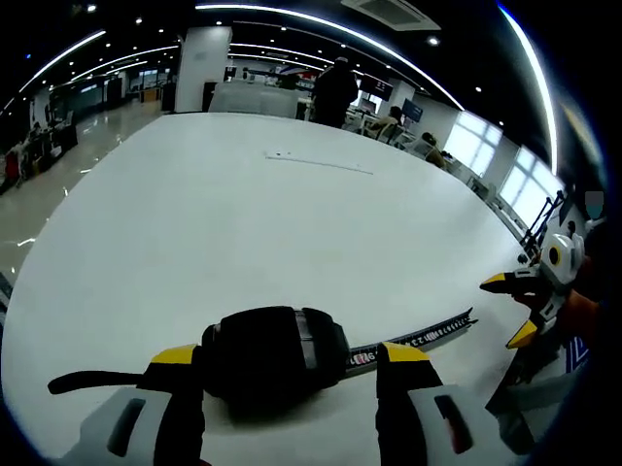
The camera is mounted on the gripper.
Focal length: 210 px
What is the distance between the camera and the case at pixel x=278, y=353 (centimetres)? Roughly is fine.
8 centimetres.
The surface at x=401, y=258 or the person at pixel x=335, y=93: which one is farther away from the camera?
The person at pixel x=335, y=93.
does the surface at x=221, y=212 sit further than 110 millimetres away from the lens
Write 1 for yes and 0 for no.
1
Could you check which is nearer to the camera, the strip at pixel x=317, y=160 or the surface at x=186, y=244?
The surface at x=186, y=244.
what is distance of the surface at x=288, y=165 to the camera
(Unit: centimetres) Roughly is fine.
42 centimetres.
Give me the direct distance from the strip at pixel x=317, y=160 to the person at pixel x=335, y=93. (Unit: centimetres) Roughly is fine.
266 centimetres.
